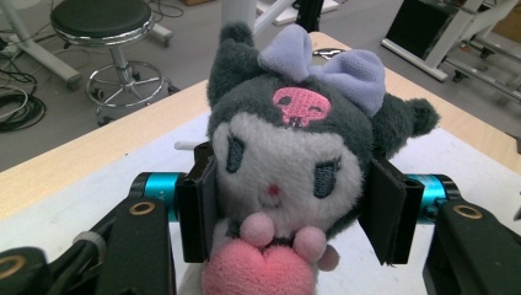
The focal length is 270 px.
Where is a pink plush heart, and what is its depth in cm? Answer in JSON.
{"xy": [243, 272], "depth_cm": 6.7}
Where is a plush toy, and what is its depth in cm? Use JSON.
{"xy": [305, 118], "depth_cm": 7.6}
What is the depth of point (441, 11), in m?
1.58
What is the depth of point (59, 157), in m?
0.33
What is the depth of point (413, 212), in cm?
6.9
